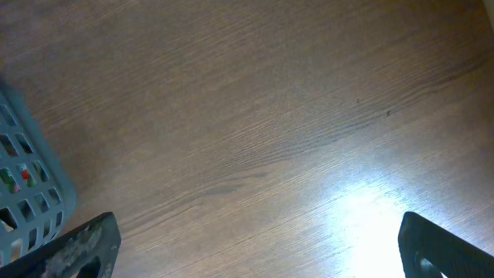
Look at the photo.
Q: Compared with the jaws, is the large dark grey plastic basket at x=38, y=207 on the left or the right? Use a full sentence.
A: To line up with the large dark grey plastic basket, the gripper must shift left.
Q: With 0.23 m more along my pointing direction, would I still be short of the large dark grey plastic basket?
A: no
